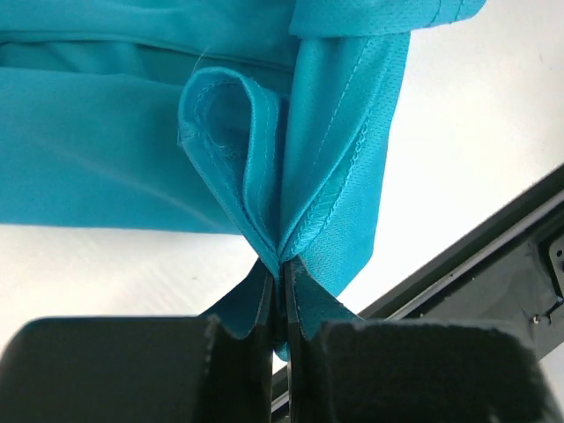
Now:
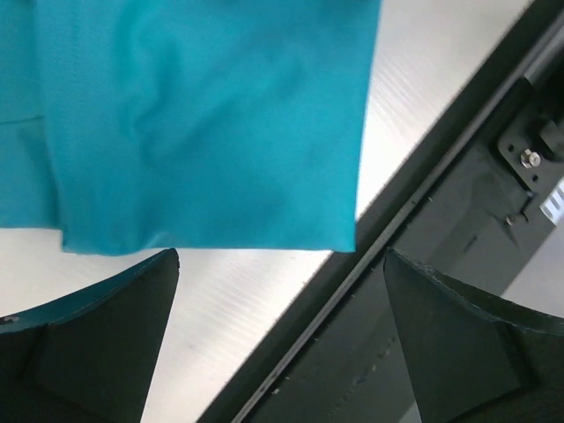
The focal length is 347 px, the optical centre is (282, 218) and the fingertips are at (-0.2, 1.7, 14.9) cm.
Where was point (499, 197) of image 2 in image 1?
[532, 295]
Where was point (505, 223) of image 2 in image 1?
[530, 321]
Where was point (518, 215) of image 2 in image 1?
[544, 316]
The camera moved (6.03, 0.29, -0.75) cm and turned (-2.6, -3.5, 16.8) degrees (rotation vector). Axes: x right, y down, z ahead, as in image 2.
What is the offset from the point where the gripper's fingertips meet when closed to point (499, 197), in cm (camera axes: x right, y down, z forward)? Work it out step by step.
Match in image 1: (532, 295)
Lens distortion: small
With the camera's turn undone = (532, 295) rotated by (2.6, 3.5, -16.8) degrees = (574, 200)
Parallax in x = 574 − 499 = 75 px
Pixels from centre = 574 − 282 = 292 px
Depth = (focal length × move right − pixels from centre × move ahead) / parallax = (347 × 6.03 − 292 × (-0.75)) / 75 = (2092.41 − (-219)) / 75 = 2311.41 / 75 = 30.8 cm
Right of the camera ≈ 19.6 cm
Down from the camera ≈ -1.8 cm
Offset = (right, down, depth) − fingertips = (19.6, -1.8, 30.8) − (-0.2, 1.7, 14.9) = (19.8, -3.5, 15.9) cm
Between the fingers? no
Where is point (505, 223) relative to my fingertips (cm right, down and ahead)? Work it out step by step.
Match in image 1: (530, 321)
Lens distortion: small
With the camera's turn undone = (530, 321) rotated by (2.6, 3.5, -16.8) degrees = (579, 227)
Parallax in x = 579 − 505 = 74 px
Pixels from centre = 579 − 282 = 297 px
Depth = (focal length × move right − pixels from centre × move ahead) / parallax = (347 × 6.03 − 297 × (-0.75)) / 74 = (2092.41 − (-222.75)) / 74 = 2315.16 / 74 = 31.3 cm
Right of the camera ≈ 20.5 cm
Down from the camera ≈ 0.5 cm
Offset = (right, down, depth) − fingertips = (20.5, 0.5, 31.3) − (-0.2, 1.7, 14.9) = (20.7, -1.2, 16.4) cm
Between the fingers? no
